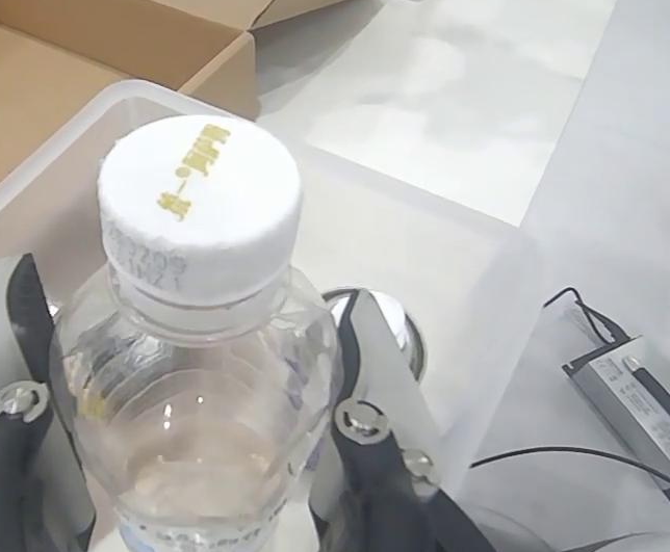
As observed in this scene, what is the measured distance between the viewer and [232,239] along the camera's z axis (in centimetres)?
7.3

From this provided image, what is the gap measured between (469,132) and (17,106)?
33.3cm

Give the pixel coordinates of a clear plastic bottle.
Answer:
[184,428]

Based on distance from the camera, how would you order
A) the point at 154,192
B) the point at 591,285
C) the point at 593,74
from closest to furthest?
1. the point at 154,192
2. the point at 591,285
3. the point at 593,74

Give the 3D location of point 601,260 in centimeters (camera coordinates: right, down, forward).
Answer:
(57.0, -3.4, 126.3)

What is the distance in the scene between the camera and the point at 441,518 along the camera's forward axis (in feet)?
0.30

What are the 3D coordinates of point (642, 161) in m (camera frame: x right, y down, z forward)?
(0.751, -0.285, 1.456)

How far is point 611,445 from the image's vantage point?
1032 millimetres

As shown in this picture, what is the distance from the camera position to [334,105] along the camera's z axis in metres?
0.37

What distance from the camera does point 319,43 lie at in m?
0.41

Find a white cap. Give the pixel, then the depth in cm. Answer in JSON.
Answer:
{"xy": [201, 214], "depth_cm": 7.4}

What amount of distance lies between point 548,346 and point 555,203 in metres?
0.39

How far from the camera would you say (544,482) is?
3.223ft

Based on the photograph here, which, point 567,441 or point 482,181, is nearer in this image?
point 482,181

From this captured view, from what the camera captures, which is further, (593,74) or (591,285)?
(593,74)

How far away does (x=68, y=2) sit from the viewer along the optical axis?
35.0 centimetres

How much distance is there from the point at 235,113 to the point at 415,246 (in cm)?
17.1

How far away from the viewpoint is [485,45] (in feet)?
1.41

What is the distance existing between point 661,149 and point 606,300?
542mm
